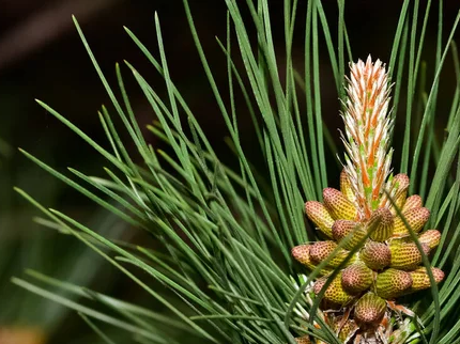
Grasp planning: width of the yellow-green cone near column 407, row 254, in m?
About 0.009m.
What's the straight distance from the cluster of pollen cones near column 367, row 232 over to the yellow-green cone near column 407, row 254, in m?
About 0.025m.
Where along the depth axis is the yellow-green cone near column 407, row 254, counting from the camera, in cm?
About 34.7cm.
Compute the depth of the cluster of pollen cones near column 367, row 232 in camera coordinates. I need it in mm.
About 326mm.
